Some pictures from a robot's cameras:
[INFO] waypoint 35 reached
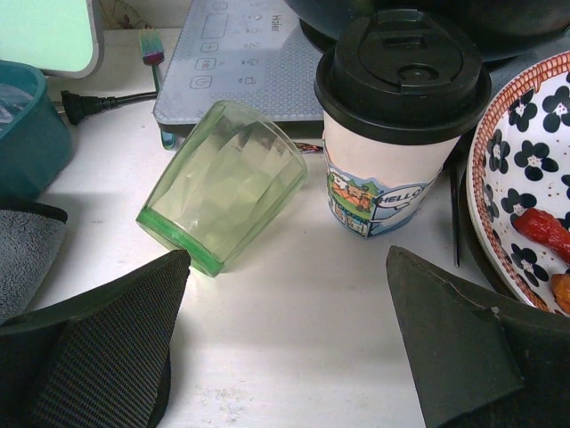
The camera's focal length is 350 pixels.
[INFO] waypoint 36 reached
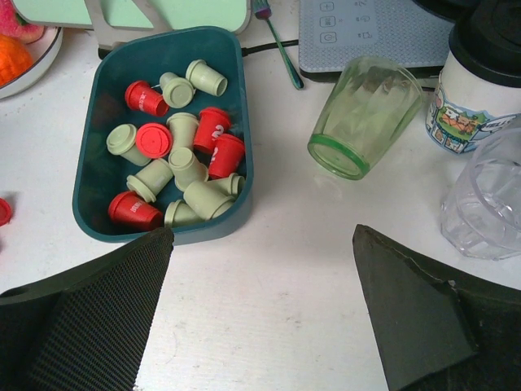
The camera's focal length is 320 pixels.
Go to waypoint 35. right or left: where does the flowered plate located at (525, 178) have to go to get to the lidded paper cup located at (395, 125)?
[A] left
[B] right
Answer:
[A]
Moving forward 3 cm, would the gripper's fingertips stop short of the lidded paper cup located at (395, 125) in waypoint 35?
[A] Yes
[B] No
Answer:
[A]
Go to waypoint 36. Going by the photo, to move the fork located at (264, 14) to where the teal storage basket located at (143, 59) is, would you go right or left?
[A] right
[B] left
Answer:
[B]
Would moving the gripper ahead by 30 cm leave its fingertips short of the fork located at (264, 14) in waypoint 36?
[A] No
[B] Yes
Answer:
[B]
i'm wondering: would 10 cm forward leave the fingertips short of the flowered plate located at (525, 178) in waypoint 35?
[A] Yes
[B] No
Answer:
[B]
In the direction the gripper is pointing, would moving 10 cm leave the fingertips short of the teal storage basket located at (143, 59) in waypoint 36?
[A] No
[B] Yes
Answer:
[B]
